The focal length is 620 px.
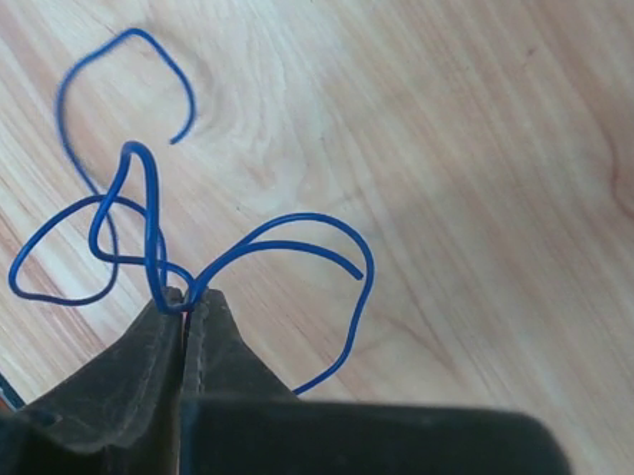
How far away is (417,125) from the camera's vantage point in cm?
16.6

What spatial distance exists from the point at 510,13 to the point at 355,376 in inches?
4.67

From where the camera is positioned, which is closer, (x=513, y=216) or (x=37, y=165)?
(x=513, y=216)

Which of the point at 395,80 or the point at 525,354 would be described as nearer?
the point at 395,80

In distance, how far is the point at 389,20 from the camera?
155 mm

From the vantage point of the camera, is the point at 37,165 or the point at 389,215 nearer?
the point at 389,215

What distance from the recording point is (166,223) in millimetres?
200

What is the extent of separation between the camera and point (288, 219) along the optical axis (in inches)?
7.39

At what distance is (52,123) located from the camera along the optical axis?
0.19m

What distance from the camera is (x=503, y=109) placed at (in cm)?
15.9

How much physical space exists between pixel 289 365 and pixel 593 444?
0.09m

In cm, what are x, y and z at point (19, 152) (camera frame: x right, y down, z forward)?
(-10.5, -3.0, 20.2)

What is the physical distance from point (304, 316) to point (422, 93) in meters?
0.08

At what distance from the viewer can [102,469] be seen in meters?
0.05

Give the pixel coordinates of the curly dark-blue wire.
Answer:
(132,32)

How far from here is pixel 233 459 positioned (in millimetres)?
32

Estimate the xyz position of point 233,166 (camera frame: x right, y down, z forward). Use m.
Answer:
(-0.025, -0.021, 0.184)

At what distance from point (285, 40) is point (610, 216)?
3.63 inches
